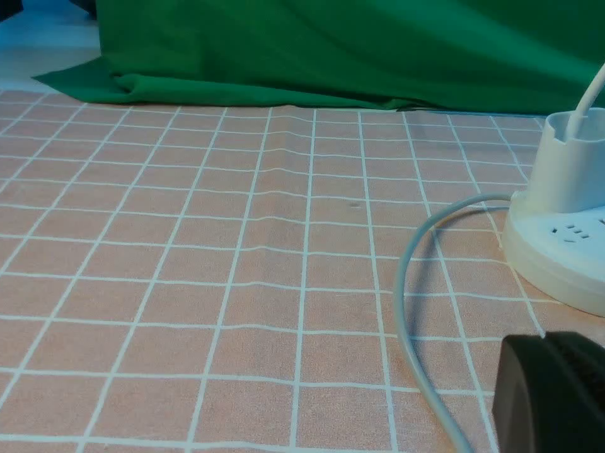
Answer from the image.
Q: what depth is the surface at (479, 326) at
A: roughly 33.9 cm
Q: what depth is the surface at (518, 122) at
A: roughly 60.4 cm
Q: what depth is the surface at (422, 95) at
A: roughly 62.4 cm
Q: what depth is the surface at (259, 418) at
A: roughly 28.1 cm
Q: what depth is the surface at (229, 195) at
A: roughly 46.3 cm
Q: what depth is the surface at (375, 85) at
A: roughly 62.8 cm
